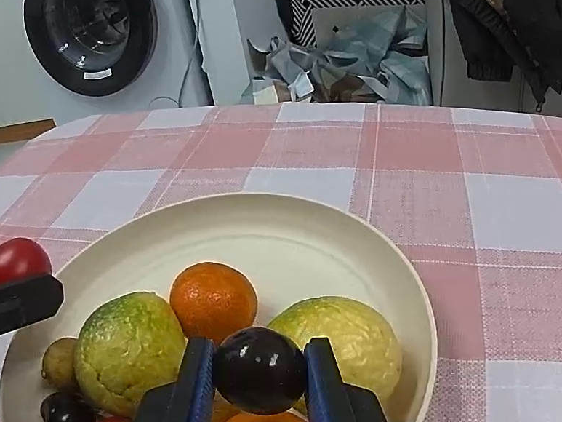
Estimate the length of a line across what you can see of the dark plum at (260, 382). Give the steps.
Actual size ≈ 2.3 cm
Endpoints: (260, 327), (260, 414)
Apparent size = 414 − 327 = 87 px
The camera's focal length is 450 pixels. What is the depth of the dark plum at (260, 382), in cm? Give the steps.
Depth = focal length × actual size ÷ apparent size = 450 × 2.3 ÷ 87 = 11.9 cm
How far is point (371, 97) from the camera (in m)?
1.214
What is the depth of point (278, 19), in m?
1.386
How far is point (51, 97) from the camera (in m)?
1.384
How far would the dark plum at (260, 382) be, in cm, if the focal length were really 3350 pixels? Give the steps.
Depth = focal length × actual size ÷ apparent size = 3350 × 2.3 ÷ 87 = 88.6 cm
